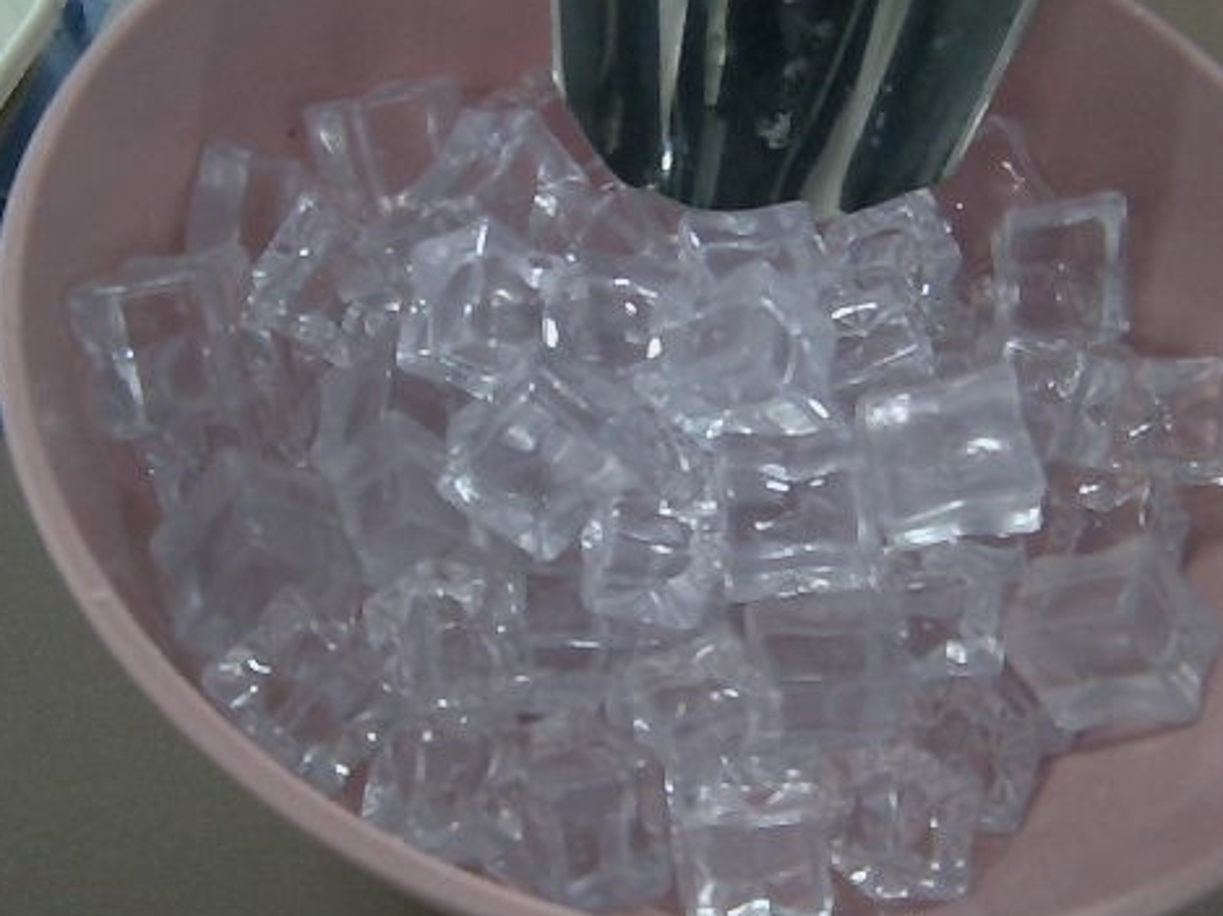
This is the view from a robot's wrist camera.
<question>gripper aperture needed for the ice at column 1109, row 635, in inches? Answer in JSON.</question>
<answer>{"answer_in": 1.3}</answer>
